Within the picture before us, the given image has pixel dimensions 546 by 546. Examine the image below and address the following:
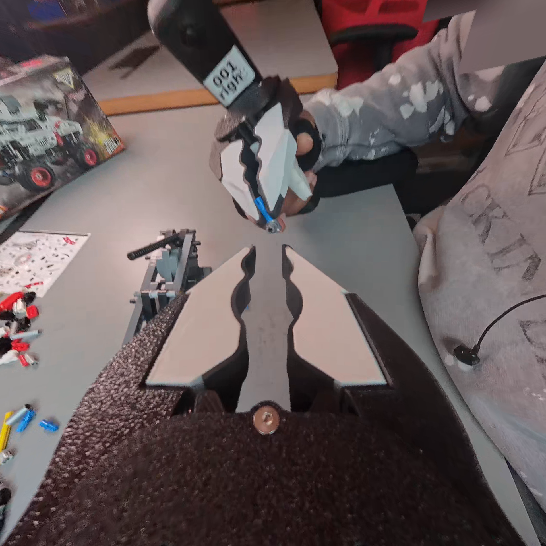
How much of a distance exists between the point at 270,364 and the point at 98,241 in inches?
12.09

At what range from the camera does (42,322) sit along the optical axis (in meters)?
0.263

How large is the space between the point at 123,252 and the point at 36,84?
30.7cm

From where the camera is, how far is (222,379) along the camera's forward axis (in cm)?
6.7

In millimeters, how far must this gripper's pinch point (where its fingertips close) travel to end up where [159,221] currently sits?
260

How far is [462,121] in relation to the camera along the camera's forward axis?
30.6 centimetres

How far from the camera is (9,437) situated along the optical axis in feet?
0.652

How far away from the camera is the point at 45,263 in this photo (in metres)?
0.316

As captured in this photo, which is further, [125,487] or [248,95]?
[248,95]

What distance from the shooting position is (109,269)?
298 millimetres

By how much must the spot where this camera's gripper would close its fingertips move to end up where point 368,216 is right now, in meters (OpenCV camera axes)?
(0.126, -0.060, 0.148)

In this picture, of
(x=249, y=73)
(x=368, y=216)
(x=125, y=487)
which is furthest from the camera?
(x=368, y=216)

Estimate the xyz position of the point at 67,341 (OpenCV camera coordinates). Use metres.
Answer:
(-0.221, 0.073, 0.246)

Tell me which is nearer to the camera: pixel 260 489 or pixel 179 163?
pixel 260 489

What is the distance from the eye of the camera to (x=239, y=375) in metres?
0.076

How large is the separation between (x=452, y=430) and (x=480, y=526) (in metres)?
0.018

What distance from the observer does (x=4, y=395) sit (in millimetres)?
220

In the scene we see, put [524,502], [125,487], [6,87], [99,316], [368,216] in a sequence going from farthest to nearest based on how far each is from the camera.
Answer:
[6,87]
[368,216]
[99,316]
[524,502]
[125,487]

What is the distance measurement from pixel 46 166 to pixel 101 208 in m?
0.134

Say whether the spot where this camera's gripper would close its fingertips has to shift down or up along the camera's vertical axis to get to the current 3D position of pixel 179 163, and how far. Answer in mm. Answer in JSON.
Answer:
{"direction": "up", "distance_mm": 190}

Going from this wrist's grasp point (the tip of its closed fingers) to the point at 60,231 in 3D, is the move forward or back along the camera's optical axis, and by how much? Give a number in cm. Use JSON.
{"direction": "forward", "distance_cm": 20.0}

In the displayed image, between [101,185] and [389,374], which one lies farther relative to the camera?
[101,185]

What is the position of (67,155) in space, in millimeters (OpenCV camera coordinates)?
(-369, -212, 411)

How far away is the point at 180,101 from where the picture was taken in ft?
1.843

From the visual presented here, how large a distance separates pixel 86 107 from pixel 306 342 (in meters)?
0.571

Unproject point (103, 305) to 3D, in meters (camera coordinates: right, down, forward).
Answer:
(-0.198, 0.038, 0.267)

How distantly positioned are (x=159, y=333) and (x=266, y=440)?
0.160 feet
